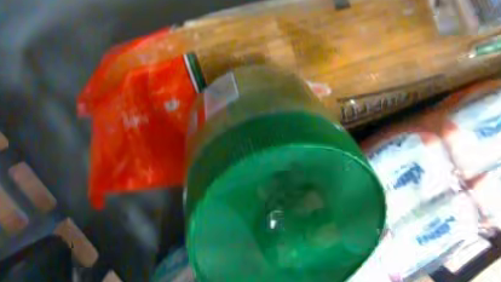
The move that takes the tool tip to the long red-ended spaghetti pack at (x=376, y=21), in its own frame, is 1.4 inches right, 1.2 inches up and 4.7 inches forward.
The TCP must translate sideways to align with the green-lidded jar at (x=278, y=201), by 0.2 inches left.
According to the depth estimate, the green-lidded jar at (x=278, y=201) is 4.0 inches from the camera.
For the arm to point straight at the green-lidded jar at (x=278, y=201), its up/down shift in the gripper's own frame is 0.3 inches up.
